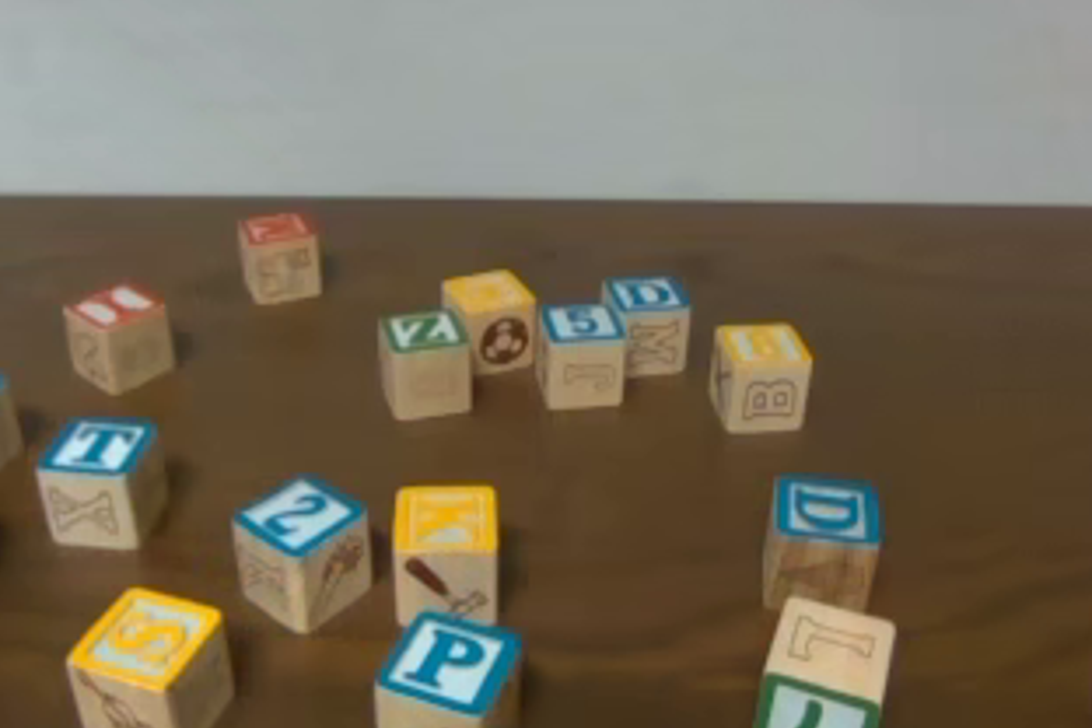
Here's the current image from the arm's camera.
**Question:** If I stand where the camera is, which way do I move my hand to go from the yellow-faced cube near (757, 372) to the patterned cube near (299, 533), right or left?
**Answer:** left

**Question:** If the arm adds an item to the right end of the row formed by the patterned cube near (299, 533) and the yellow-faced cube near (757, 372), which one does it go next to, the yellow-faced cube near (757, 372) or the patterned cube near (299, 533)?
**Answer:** the yellow-faced cube

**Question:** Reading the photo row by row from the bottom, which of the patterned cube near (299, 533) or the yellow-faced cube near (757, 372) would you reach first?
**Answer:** the patterned cube

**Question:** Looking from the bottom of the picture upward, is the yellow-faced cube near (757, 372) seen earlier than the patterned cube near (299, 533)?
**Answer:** no

